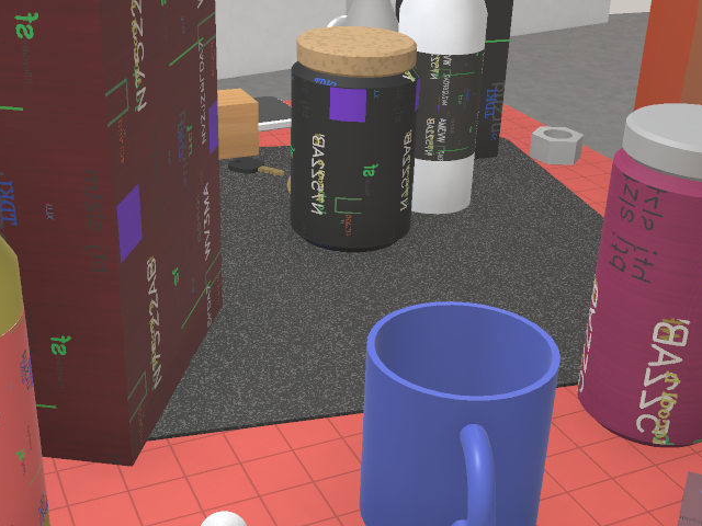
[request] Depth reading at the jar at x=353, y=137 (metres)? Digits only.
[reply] 0.609
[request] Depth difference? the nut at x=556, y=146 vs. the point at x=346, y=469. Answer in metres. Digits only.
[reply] 0.367
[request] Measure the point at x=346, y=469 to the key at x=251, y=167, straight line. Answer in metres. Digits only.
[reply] 0.374
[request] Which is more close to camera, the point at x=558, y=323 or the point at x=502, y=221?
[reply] point at x=558, y=323
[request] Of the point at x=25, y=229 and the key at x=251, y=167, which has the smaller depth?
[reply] point at x=25, y=229
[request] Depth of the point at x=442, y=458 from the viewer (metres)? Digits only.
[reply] 0.371
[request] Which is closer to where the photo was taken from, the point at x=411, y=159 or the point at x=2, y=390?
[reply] point at x=2, y=390
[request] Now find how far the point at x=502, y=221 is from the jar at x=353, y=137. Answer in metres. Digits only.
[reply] 0.150
